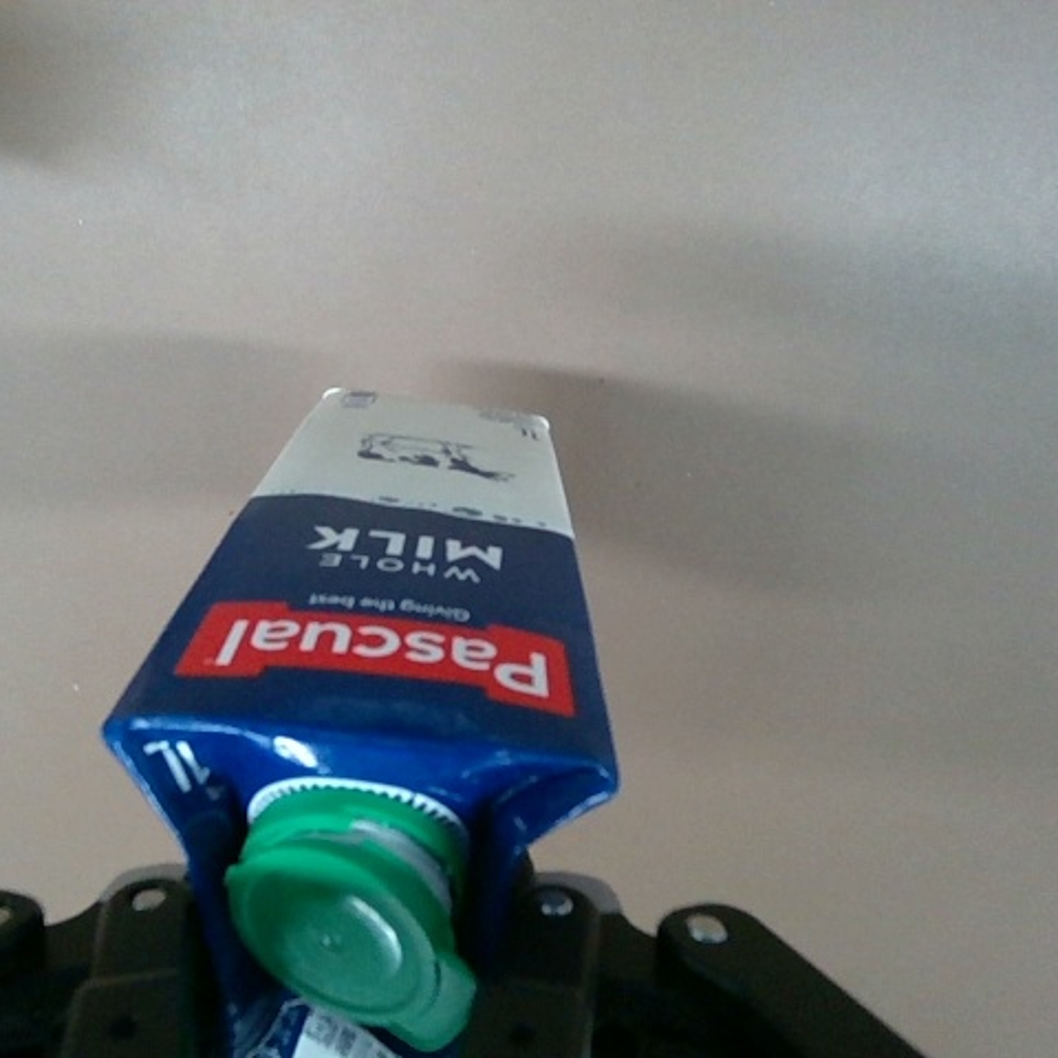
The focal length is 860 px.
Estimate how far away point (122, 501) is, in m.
0.47
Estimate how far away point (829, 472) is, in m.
0.44
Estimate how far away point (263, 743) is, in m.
0.11
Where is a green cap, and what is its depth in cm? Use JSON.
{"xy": [347, 876], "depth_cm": 10.6}
